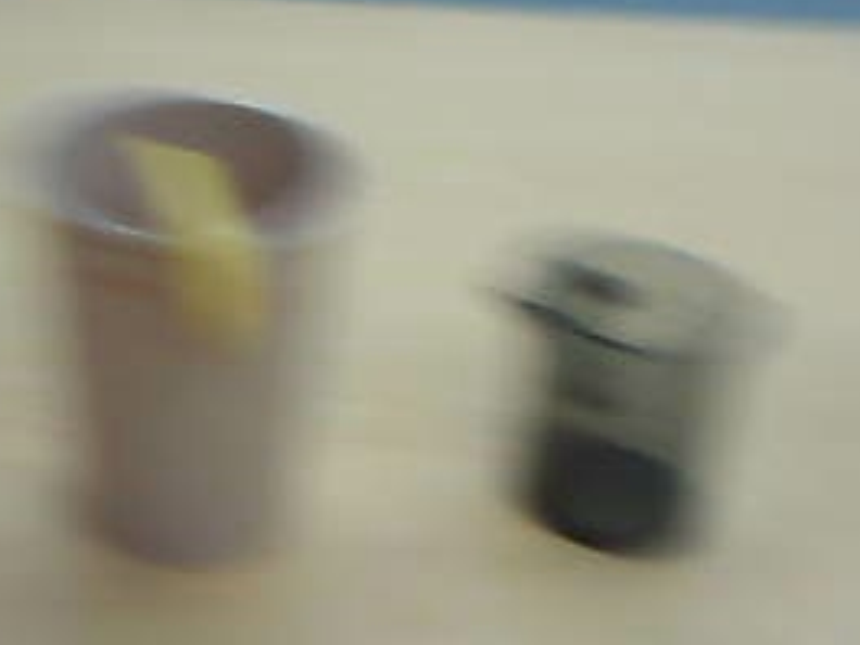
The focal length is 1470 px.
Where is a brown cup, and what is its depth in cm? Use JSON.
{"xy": [187, 415], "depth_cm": 32.0}
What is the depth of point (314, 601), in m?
0.344
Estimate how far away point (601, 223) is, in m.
0.532
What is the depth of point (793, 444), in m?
0.422
